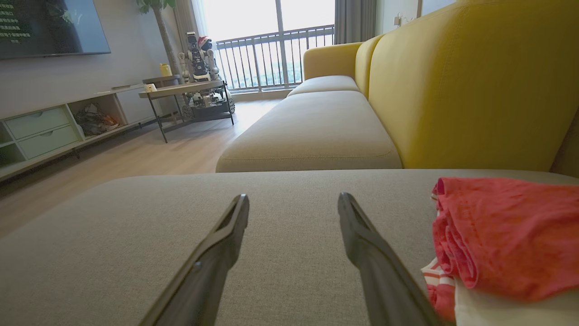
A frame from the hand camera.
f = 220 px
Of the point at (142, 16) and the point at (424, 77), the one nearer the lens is the point at (424, 77).
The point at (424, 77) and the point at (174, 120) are 2.9 m apart.
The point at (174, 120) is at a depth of 2.8 m.
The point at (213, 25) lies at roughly 3.7 m from the camera.
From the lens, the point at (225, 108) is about 3.0 m away.
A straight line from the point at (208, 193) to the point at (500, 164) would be 0.6 m long.
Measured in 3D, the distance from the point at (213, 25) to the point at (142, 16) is 1.2 m.
